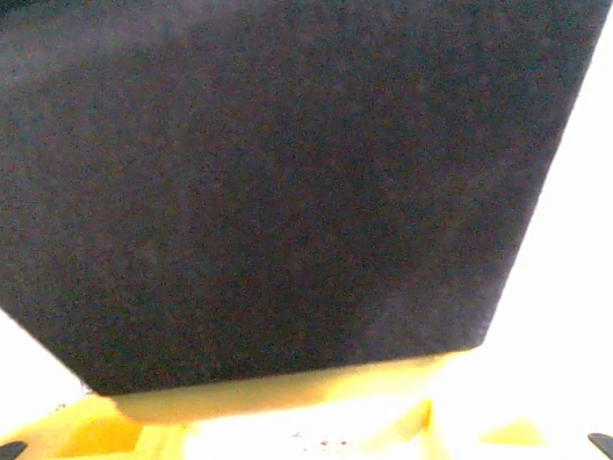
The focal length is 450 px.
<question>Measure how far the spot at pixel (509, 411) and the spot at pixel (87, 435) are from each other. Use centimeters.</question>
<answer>Approximately 6.4 centimeters.</answer>
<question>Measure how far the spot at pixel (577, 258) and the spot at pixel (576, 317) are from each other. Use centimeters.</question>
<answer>Approximately 2.7 centimeters.</answer>
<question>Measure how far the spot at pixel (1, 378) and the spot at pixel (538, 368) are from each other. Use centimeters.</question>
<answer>Approximately 27.8 centimeters.</answer>
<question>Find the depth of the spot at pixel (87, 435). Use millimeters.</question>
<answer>About 68 millimeters.</answer>
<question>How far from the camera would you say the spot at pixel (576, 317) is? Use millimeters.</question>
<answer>About 211 millimeters from the camera.</answer>
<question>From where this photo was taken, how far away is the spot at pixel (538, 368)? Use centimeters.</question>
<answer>Somewhere near 21.2 centimeters.</answer>
